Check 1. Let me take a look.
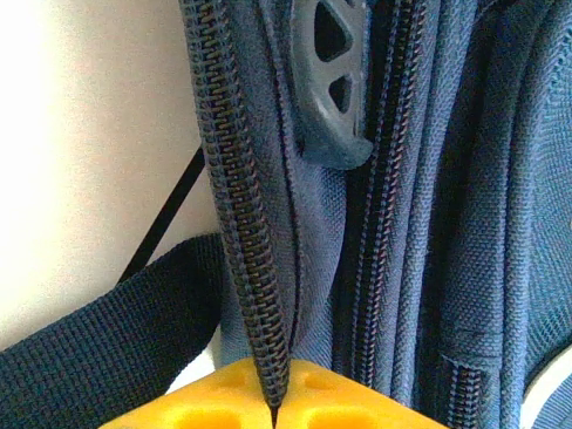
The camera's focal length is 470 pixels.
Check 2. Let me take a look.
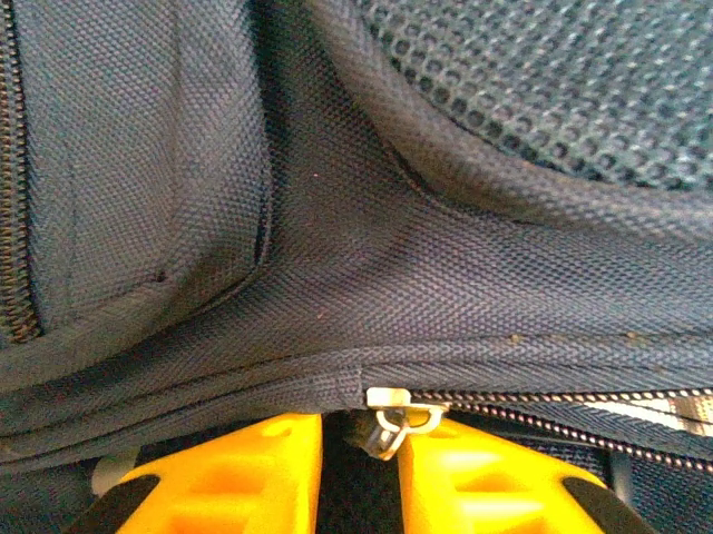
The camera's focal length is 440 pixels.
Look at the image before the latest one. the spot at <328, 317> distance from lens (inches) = 4
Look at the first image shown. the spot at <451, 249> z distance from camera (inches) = 5
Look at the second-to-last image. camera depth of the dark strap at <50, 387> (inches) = 3
